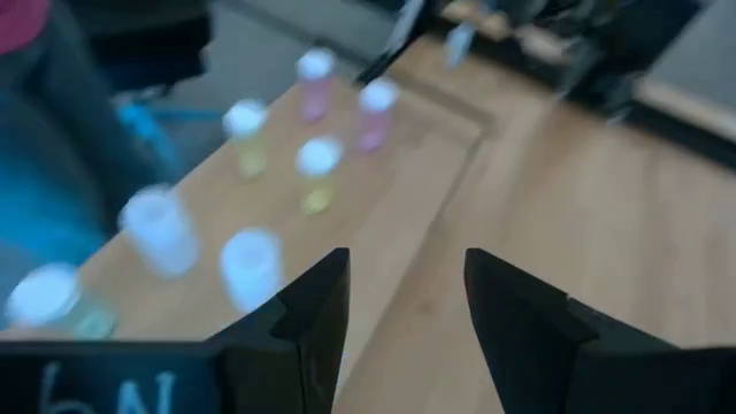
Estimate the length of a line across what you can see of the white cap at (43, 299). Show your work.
Real span ≈ 2.9 cm
Endpoints: (32, 270), (52, 321)
Apparent span = √((52 − 32)² + (321 − 270)²) = 55 px
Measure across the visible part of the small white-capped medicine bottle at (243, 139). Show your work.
Real span ≈ 2.6 cm
Endpoints: (229, 139), (263, 139)
Apparent span = 263 − 229 = 34 px
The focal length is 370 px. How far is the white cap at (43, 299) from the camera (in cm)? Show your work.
Depth = focal length × real span ÷ apparent span = 370 × 2.9 ÷ 55 = 19.5 cm
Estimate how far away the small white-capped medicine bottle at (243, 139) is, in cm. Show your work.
Depth = focal length × real span ÷ apparent span = 370 × 2.6 ÷ 34 = 28.3 cm
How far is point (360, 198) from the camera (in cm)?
32.7
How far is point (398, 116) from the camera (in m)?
0.396
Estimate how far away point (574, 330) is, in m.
0.061
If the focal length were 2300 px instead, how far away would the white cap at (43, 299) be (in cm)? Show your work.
Depth = focal length × real span ÷ apparent span = 2300 × 2.9 ÷ 55 = 121.3 cm
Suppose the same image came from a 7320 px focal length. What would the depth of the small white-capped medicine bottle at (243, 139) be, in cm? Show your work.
Depth = focal length × real span ÷ apparent span = 7320 × 2.6 ÷ 34 = 559.8 cm
